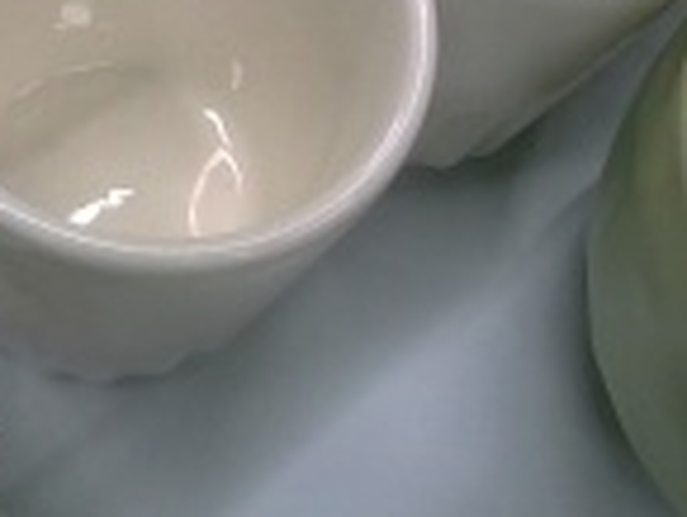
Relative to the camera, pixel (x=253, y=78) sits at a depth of 16 cm.
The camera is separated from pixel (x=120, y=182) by 17 cm.
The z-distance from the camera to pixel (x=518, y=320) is 19 cm.
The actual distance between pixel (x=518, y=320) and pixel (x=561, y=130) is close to 4 cm.
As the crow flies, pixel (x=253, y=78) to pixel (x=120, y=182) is 3 cm.
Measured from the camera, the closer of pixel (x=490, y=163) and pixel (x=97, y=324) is pixel (x=97, y=324).
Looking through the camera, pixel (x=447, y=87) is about 16 cm away.
